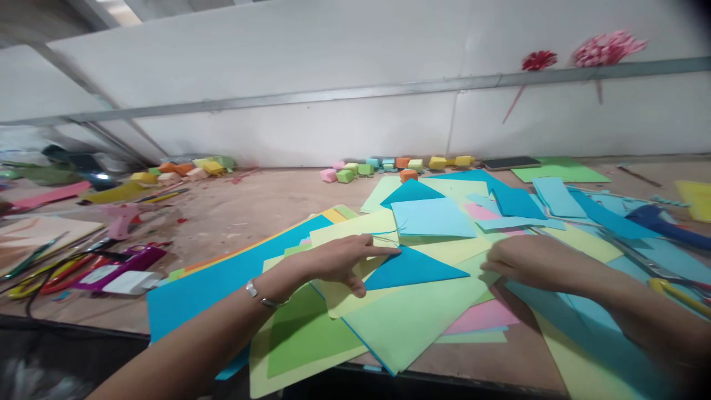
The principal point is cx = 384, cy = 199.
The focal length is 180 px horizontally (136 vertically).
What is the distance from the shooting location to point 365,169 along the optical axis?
56.2 centimetres

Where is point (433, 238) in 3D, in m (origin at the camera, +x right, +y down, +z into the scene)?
(0.094, 0.099, 0.340)

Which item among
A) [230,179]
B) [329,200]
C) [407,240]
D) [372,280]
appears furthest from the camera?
[230,179]

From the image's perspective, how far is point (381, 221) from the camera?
1.274 ft

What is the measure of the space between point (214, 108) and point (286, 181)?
0.342 meters

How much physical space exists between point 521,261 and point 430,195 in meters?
0.266

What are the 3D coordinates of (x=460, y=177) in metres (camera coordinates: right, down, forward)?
(0.226, -0.090, 0.525)

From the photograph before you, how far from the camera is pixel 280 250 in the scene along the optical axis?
0.343 metres

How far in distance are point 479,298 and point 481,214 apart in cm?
20.7

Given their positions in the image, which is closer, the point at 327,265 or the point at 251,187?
the point at 327,265

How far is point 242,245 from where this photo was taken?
37.7 cm

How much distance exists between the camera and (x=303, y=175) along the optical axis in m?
0.633

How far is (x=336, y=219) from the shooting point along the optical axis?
411 mm

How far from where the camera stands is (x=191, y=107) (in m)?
0.538

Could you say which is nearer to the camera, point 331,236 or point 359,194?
point 331,236

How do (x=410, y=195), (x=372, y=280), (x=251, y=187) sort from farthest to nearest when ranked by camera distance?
(x=251, y=187) > (x=410, y=195) > (x=372, y=280)

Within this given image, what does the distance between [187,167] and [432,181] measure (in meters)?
0.920

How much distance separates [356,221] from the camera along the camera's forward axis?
39.9 centimetres

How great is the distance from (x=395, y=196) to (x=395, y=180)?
0.113 m

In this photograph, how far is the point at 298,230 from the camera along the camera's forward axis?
393 millimetres

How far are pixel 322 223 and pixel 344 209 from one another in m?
0.067

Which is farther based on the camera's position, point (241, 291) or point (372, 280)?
point (372, 280)

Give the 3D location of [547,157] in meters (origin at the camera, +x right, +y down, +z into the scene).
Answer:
(0.552, -0.189, 0.599)
